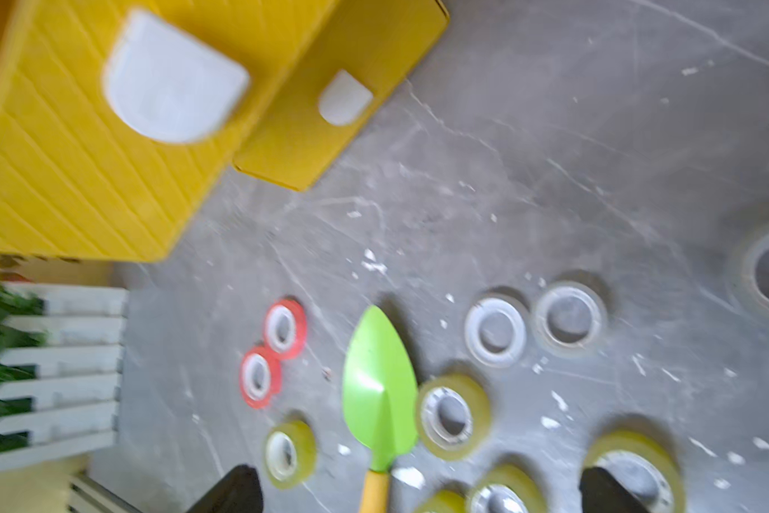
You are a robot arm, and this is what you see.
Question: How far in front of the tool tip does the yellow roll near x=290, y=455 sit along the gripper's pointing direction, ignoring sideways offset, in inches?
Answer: 6.6 inches

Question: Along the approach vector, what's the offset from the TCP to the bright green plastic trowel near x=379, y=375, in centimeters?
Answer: 16.2 centimeters

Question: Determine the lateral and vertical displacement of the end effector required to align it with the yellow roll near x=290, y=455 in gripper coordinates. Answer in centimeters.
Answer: Left by 10.9 centimeters, then down by 19.7 centimeters

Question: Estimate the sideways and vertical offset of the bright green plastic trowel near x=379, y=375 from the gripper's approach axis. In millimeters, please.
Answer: Left by 26 millimeters, then down by 107 millimeters

